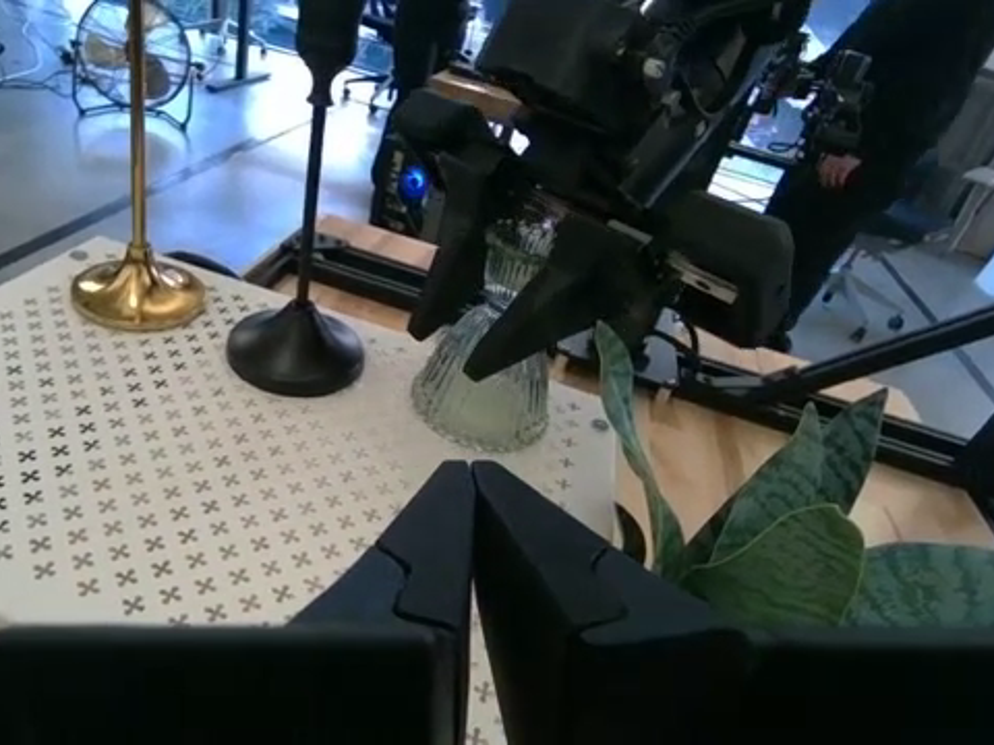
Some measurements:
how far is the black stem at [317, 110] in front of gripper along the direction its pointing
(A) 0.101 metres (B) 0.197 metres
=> (B) 0.197 metres
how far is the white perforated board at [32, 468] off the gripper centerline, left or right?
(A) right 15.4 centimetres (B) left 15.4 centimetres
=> (B) left 15.4 centimetres
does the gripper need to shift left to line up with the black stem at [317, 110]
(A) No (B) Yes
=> (B) Yes
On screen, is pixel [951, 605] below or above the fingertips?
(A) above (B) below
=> (B) below
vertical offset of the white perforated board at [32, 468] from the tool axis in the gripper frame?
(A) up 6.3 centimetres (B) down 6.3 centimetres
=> (B) down 6.3 centimetres
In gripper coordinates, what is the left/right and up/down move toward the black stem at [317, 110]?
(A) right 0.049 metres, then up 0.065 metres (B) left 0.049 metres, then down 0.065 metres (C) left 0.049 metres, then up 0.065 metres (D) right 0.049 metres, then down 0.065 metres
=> (C) left 0.049 metres, then up 0.065 metres
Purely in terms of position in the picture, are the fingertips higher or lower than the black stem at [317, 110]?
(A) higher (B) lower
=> (B) lower
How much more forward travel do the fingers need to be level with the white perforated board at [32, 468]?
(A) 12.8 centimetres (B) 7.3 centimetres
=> (A) 12.8 centimetres
